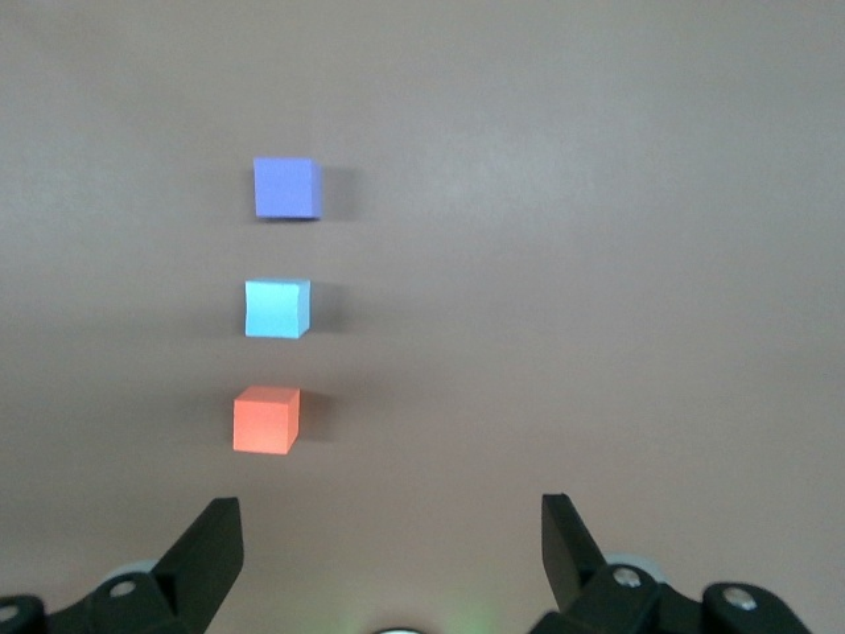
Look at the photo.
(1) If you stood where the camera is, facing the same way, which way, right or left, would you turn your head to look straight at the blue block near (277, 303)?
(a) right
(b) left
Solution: b
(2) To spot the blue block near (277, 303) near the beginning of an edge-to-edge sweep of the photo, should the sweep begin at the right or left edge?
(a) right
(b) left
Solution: b
